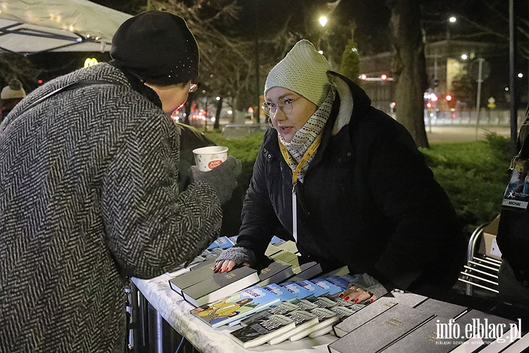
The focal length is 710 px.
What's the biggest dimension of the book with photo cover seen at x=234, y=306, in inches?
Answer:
9.5 in
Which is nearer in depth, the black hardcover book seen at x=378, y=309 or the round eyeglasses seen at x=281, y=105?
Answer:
the black hardcover book
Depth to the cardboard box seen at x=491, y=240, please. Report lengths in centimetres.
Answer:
269.1 cm
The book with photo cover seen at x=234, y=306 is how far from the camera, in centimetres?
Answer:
199.2 cm
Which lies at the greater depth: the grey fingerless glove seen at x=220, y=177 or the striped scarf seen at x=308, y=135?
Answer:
the striped scarf
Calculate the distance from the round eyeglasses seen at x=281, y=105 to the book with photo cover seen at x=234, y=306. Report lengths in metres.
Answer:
0.683 m
